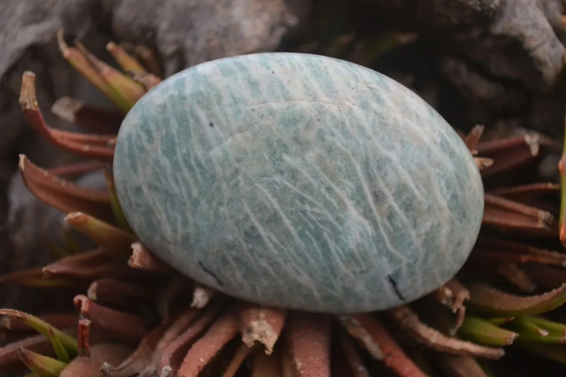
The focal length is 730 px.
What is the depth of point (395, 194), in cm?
13.3
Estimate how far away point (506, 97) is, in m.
0.176
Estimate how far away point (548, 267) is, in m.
0.159
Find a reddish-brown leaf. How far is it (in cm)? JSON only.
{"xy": [439, 337], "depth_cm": 14.3}
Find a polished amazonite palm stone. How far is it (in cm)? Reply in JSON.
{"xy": [297, 183], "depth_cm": 13.2}
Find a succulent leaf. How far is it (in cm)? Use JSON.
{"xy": [485, 333], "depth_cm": 14.5}
